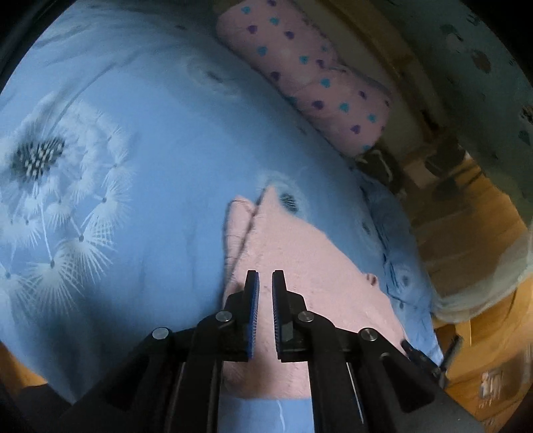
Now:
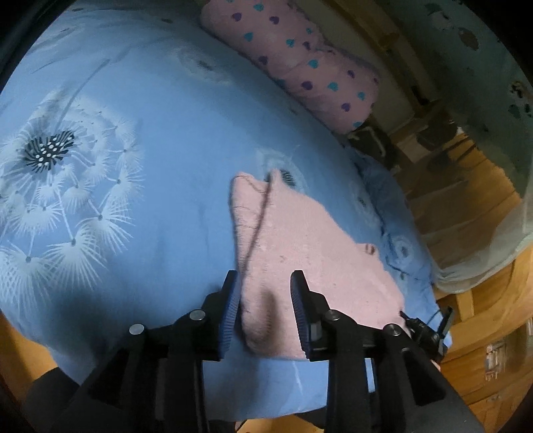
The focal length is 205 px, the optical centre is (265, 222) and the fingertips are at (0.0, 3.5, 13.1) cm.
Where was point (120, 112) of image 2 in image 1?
[116, 121]
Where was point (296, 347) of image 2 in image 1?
[281, 389]
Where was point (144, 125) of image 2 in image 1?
[140, 138]
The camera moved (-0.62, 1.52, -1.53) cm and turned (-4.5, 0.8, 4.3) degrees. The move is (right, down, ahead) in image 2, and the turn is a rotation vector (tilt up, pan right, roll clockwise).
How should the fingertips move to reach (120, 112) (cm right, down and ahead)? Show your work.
In image 1: (116, 121)
Lens distortion: too large to triangulate
Depth by eye ≈ 15.0 cm
Right of the camera ≈ -15.3 cm
Down from the camera ≈ -11.6 cm
Offset = (right, down, depth) - fingertips = (-15.3, -11.6, 15.0) - (0.0, 3.5, 13.1) = (-15.3, -15.1, 1.9) cm
Would the fingertips close on that exact spot? no
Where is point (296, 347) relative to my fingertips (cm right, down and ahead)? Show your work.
In image 1: (281, 389)
Lens distortion: too large to triangulate
Depth by eye ≈ 14.7 cm
Right of the camera ≈ 2.6 cm
Down from the camera ≈ 10.4 cm
Offset = (right, down, depth) - fingertips = (2.6, 10.4, 14.7) - (0.0, 3.5, 13.1) = (2.6, 6.9, 1.6) cm
Would the fingertips close on that exact spot? no
